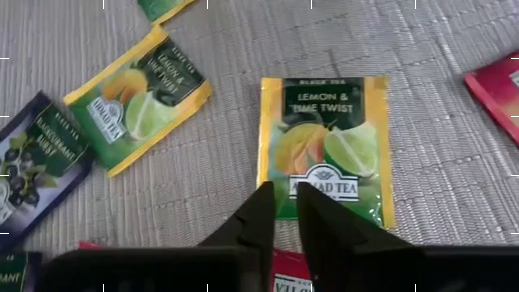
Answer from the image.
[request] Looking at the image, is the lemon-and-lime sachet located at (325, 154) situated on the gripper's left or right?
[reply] Right.
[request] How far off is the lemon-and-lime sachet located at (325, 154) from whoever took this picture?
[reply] Approx. 5 inches.
